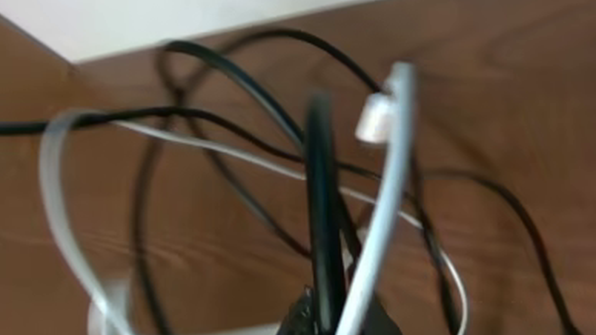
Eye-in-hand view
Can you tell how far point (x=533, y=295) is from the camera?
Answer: 36 cm.
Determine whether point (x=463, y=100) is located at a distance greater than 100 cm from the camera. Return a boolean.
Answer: False
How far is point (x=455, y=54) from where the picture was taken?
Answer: 49 cm.
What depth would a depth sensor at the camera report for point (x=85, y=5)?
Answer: 78 cm.
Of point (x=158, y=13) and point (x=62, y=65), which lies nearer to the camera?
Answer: Point (x=158, y=13).
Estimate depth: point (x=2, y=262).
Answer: 78 cm.
